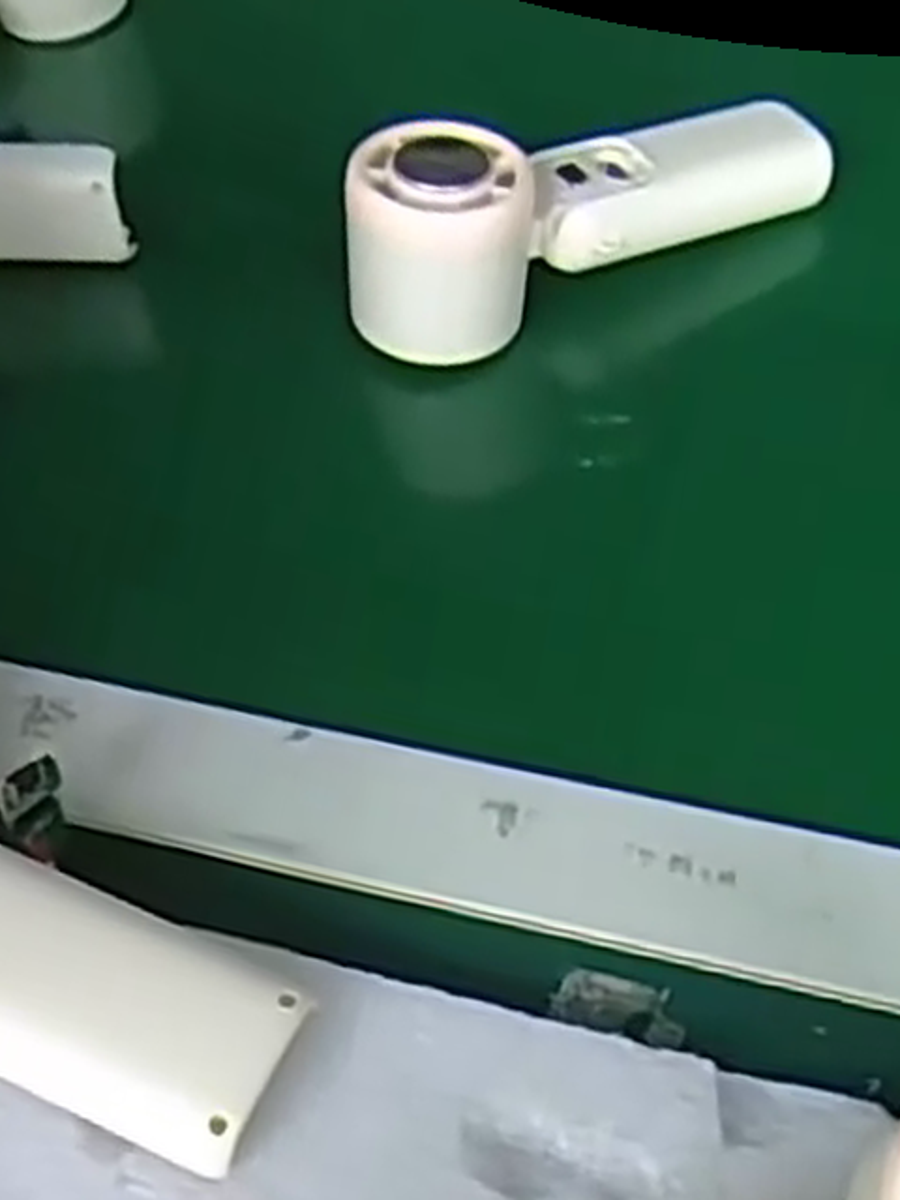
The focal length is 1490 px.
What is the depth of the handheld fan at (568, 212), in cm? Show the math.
Opposite edges: (344, 215), (831, 187)
True span ≈ 15.6 cm
Apparent span = √((831 - 344)² + (215 - 187)²) = 488 px
Depth = focal length × true span / apparent span = 1490 × 15.6 / 488 = 47.6 cm
